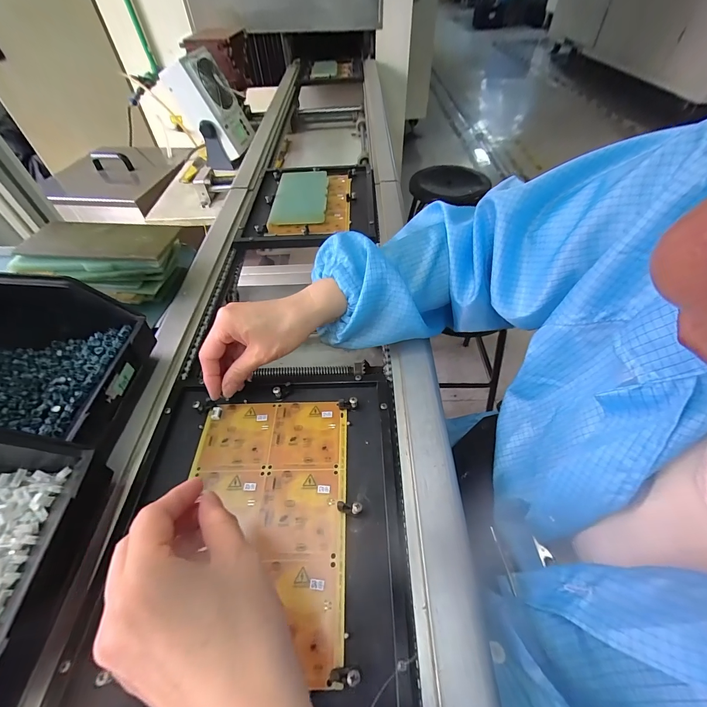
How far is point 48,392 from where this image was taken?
1.045 feet

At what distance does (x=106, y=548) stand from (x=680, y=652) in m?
0.365

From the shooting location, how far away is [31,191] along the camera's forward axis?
0.482 meters

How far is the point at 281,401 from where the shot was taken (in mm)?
352

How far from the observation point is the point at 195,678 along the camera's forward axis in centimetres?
13.7

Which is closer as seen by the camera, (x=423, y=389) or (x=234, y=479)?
(x=234, y=479)

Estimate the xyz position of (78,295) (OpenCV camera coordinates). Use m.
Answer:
(-0.267, -0.056, 0.322)

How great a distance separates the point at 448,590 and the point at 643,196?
0.297 metres

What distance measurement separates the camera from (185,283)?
475mm

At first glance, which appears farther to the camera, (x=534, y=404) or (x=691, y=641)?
(x=534, y=404)

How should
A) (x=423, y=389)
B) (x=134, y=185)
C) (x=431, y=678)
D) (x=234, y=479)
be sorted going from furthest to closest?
(x=134, y=185), (x=423, y=389), (x=234, y=479), (x=431, y=678)

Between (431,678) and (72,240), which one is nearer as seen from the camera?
(431,678)

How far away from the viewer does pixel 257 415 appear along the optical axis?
34.1 centimetres

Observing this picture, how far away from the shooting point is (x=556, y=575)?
22.3 cm

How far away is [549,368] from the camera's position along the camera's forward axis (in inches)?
11.23

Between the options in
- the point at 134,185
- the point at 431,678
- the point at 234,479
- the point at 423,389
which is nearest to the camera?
the point at 431,678

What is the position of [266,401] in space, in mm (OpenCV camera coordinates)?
(-92, 50, 351)

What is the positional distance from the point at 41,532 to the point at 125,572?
0.155 metres

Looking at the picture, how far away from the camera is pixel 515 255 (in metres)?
0.301

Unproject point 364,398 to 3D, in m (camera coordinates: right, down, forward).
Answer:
(0.012, 0.047, 0.347)

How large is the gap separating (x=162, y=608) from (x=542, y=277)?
0.330 metres

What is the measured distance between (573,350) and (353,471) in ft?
0.691

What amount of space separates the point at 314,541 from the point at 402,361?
0.199m
